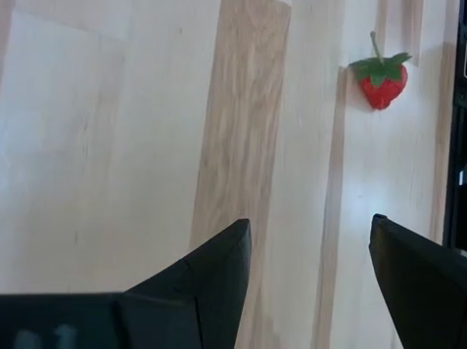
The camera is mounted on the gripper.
Prompt: Checking alignment with the red toy strawberry @ [381, 74]: does the arm go left or right?
Response: right

Prompt: To aim the TCP right at the red toy strawberry @ [381, 74], is that up or down in the image?
Response: up

Prompt: Guess how far the red toy strawberry @ [381, 74] is from the lens. (Unit: cm)
Response: around 21.2 cm

